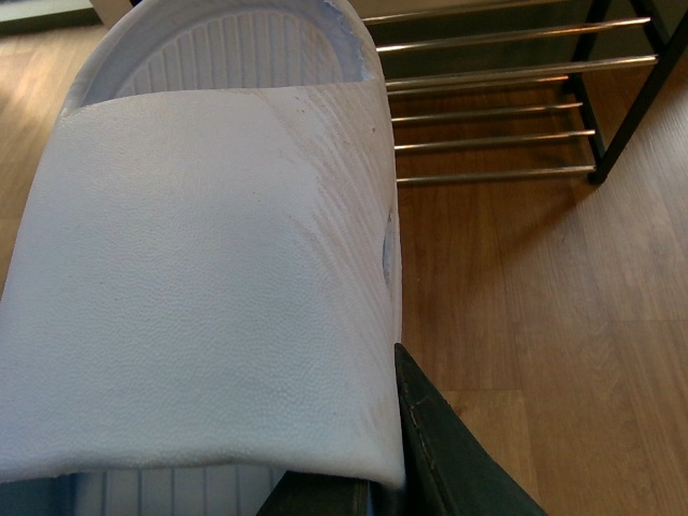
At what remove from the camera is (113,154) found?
80mm

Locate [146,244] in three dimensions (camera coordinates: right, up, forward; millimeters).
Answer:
(-32, 3, 69)

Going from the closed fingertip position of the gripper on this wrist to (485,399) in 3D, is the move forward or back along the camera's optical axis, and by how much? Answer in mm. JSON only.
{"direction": "forward", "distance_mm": 355}

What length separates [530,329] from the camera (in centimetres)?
48.4

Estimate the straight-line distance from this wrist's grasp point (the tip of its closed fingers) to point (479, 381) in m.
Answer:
0.405

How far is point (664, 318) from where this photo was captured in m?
0.466

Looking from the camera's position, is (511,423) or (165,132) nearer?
(165,132)

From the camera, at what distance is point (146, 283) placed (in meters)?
0.066

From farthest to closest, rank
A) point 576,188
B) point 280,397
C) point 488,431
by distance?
point 576,188 → point 488,431 → point 280,397

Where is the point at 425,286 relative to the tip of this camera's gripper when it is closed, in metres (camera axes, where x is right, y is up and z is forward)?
(0.091, -0.006, 0.425)

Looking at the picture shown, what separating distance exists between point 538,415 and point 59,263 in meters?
0.474

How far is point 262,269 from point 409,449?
0.036m

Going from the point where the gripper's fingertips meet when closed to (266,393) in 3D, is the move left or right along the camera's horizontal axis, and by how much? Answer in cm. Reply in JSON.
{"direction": "left", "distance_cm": 1.9}

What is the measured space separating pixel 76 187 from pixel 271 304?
4.5 centimetres

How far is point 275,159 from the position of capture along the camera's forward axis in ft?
0.247

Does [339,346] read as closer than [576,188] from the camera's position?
Yes

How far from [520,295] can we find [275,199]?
0.487m

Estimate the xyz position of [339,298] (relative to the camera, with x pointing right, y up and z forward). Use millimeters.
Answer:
(-1, -6, 71)

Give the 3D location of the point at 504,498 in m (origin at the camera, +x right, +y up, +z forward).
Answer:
(0.022, -0.032, 0.058)

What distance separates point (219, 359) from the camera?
61 mm

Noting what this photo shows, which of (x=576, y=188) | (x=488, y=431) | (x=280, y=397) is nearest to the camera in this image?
(x=280, y=397)

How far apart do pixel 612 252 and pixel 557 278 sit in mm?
76

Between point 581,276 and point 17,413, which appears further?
point 581,276

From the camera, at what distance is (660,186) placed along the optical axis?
1.768 feet

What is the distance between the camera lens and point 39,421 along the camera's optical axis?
0.061m

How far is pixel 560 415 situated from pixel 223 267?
18.55 inches

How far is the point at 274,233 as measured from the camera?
0.069 m
